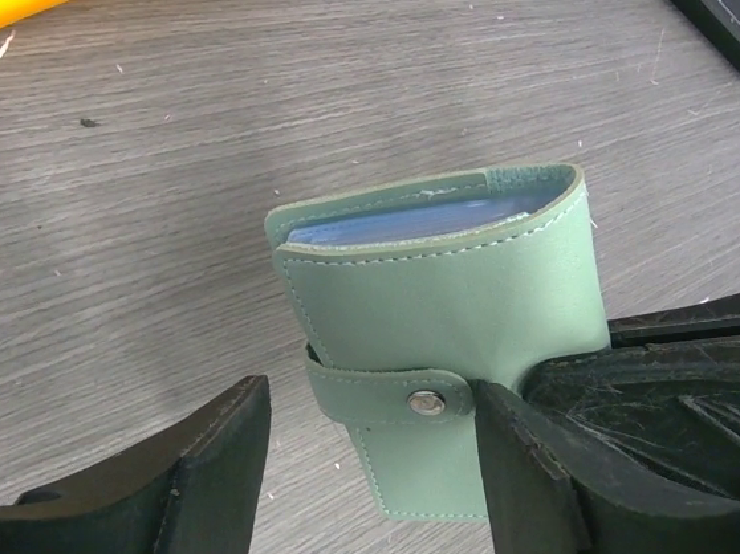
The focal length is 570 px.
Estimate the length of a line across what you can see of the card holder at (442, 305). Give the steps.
True size ≈ 7.8 cm
Opposite edges: (307, 373), (607, 323)
Apparent size = √((607 − 307)² + (373 − 323)²) = 304 px
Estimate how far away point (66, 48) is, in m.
0.218
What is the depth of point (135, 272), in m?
0.229
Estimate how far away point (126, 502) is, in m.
0.069
